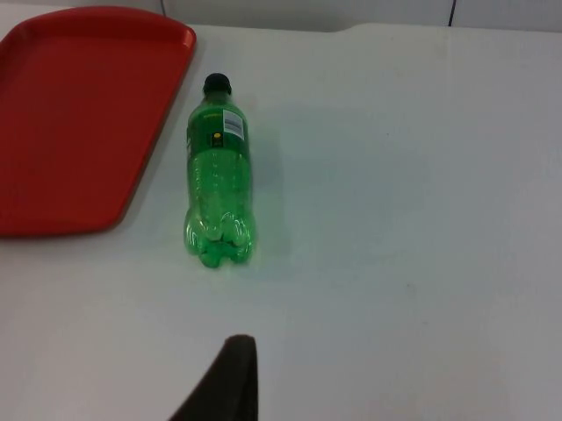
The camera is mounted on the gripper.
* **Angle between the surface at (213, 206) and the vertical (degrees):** 60
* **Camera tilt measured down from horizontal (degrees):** 48
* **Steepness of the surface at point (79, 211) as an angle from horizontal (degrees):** 1
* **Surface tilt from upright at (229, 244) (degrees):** 32
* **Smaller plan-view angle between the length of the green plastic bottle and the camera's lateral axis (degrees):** 87
